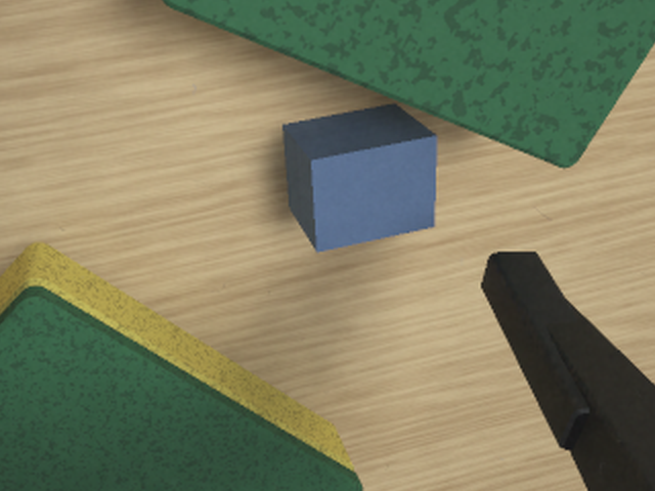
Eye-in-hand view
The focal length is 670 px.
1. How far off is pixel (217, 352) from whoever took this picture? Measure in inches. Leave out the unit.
7.2
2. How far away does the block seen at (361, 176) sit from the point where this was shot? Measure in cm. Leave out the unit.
14.7
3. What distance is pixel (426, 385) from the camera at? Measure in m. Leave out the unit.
0.220
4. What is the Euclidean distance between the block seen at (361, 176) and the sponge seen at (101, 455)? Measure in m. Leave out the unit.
0.089
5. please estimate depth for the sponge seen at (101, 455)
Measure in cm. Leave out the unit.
15.8
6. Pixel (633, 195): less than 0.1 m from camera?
No
